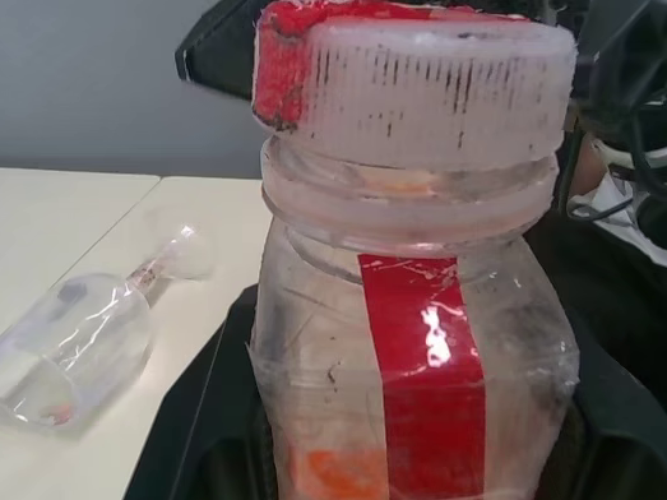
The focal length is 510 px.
Input: How much more distant from the viewpoint is the spot at pixel (96, 388) than the spot at pixel (628, 378)?
Output: 23.2 centimetres
Input: Depth of the spot at pixel (499, 498) from the viewer?
Output: 6.4 centimetres
Input: Tell me the distance between the camera and the spot at pixel (385, 453).
Output: 6.1 centimetres
Input: I'd like the distance from the camera to the spot at pixel (393, 447).
Output: 6.0 centimetres
